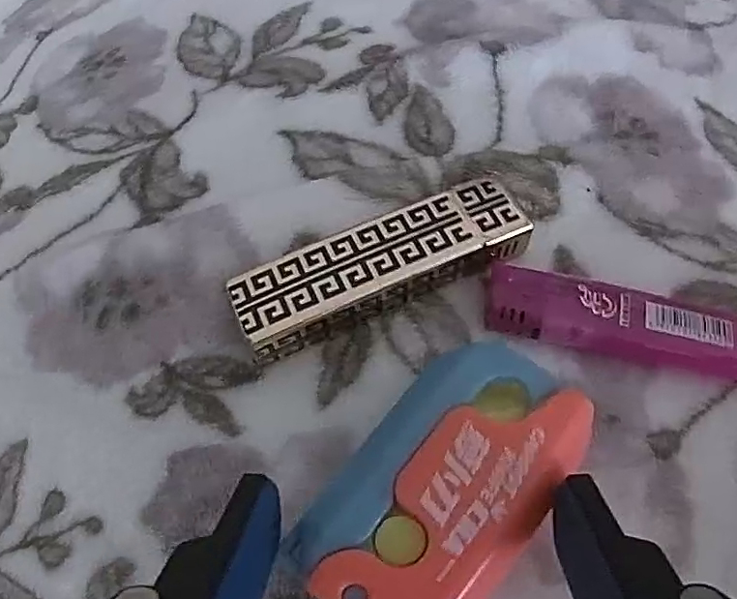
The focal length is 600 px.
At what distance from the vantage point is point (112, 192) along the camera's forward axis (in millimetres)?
185

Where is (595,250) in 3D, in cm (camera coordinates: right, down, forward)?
(6.6, -1.5, 16.5)

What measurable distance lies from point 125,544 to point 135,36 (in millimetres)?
205

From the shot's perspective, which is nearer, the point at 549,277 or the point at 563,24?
the point at 549,277

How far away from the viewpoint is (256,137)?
0.192 metres

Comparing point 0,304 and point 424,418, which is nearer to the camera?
point 424,418

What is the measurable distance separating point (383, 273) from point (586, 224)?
6.7 cm

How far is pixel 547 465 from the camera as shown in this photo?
11.8cm

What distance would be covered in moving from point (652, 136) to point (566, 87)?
0.119 feet

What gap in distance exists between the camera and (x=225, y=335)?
158mm

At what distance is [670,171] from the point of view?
0.587 feet

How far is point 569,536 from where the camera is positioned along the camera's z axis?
0.337ft

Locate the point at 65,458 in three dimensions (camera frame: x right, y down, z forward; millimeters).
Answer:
(-83, 42, 143)

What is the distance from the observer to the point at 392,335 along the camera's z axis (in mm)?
155

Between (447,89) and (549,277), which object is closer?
(549,277)

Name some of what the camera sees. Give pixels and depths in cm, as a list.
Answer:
- magenta lighter [628, 329]: 14.2 cm
- floral blanket [28, 252]: 17.6 cm
- gold-and-black patterned lighter [381, 276]: 14.8 cm
- coral-and-blue toy cutter [444, 513]: 11.4 cm

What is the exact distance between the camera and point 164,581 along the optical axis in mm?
81

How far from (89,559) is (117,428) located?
0.036 m
